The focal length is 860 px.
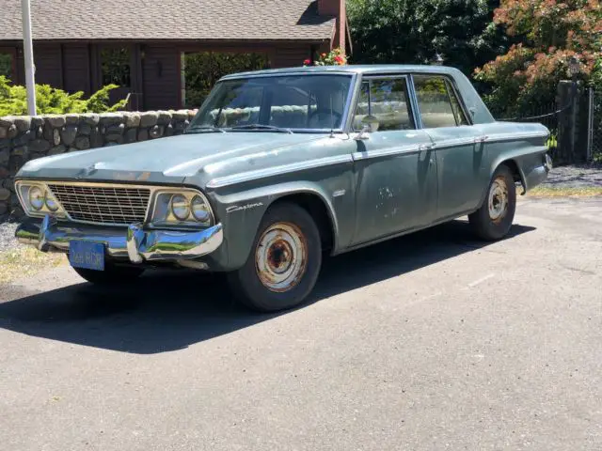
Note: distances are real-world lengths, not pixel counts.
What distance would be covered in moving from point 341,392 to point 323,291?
2203mm

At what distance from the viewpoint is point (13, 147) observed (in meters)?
9.08

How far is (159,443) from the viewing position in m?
3.79

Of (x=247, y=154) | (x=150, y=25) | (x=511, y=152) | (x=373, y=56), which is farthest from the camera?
(x=373, y=56)

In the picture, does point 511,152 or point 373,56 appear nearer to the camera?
point 511,152

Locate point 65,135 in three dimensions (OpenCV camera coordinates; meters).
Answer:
(-2.62, -1.00, 9.55)

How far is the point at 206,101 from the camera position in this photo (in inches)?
289

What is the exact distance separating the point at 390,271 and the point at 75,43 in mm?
17312

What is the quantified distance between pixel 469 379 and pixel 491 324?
1.04 meters

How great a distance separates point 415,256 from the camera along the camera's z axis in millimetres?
7781

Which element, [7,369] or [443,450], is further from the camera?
[7,369]

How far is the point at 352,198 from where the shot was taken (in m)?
6.36

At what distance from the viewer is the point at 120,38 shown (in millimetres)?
21188

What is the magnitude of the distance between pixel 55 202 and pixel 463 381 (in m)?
3.20

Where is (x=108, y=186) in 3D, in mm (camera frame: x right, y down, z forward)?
(-1270, -258, 5668)

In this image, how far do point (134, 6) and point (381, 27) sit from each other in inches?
373

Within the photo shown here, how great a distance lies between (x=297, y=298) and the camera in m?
6.02

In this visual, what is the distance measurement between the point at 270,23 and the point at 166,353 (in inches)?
691

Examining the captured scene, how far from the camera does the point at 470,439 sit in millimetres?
3795

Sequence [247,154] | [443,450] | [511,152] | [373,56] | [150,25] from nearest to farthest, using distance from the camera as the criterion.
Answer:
[443,450] < [247,154] < [511,152] < [150,25] < [373,56]

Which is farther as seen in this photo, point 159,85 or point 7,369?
point 159,85

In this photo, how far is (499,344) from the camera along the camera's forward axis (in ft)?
16.8

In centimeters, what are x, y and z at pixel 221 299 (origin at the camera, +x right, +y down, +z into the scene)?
(-59, 55, 639)
